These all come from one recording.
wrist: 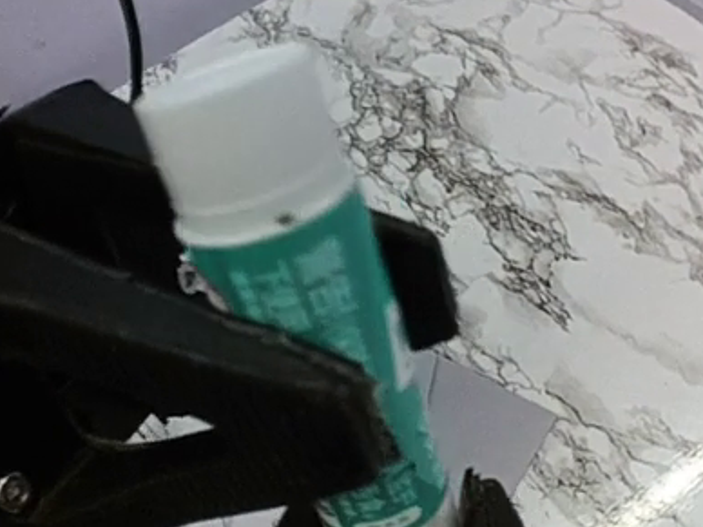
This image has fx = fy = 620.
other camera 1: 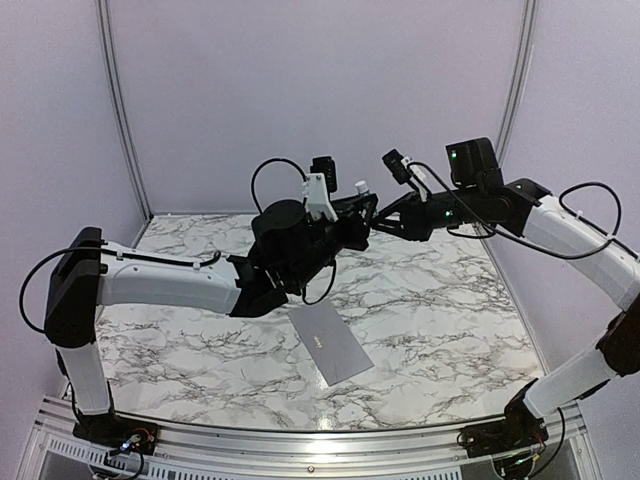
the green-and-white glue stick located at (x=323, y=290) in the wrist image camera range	5.9 centimetres
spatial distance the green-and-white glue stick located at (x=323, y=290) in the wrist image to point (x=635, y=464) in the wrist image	36.7 centimetres
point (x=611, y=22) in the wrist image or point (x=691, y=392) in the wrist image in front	point (x=691, y=392) in the wrist image
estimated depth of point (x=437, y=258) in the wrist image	7.6 centimetres
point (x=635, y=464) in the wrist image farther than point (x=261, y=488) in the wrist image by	28.5 centimetres
